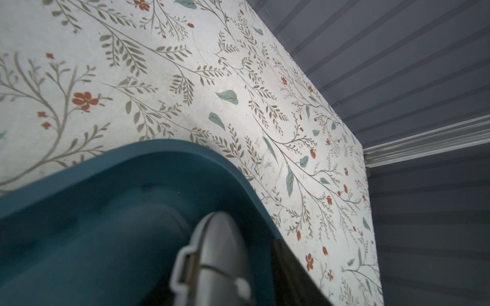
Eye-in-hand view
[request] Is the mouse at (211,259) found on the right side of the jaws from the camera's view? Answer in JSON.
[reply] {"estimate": false}
